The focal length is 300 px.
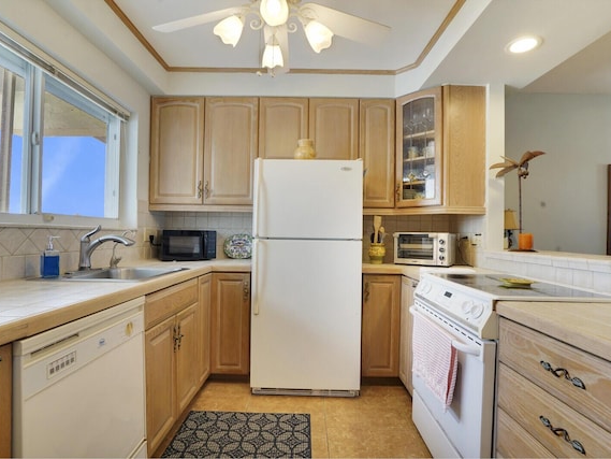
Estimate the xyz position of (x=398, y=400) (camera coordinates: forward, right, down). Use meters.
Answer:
(1.99, 0.63, 1.15)

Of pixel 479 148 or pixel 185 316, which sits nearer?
pixel 185 316

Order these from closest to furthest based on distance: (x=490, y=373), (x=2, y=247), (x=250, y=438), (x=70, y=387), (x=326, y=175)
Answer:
1. (x=70, y=387)
2. (x=490, y=373)
3. (x=2, y=247)
4. (x=250, y=438)
5. (x=326, y=175)

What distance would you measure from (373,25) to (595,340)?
1368mm

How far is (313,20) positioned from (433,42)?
1.06 metres

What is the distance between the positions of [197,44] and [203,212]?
1.33 meters

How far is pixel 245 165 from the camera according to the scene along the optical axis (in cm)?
248

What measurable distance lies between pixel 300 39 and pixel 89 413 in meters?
2.26

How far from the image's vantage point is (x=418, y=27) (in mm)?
1857

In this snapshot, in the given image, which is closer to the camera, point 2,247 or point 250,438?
point 2,247

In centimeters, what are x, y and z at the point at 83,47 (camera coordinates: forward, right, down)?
(173, -128, -104)

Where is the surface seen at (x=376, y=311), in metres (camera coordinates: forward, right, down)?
(2.12, 0.51, 0.58)

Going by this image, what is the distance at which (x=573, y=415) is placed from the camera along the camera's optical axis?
728 mm

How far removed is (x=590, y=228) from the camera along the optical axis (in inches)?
103

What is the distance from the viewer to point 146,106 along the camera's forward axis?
2.45 meters

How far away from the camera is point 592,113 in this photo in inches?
104

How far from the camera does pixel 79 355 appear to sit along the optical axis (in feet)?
2.98

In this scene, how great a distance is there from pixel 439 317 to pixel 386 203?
122cm

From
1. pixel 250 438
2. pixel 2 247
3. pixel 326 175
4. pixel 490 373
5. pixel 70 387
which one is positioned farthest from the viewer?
pixel 326 175

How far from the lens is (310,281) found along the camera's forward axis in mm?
1982

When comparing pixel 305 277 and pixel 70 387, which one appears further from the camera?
pixel 305 277

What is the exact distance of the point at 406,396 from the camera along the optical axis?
6.71ft

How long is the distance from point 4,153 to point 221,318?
148 centimetres
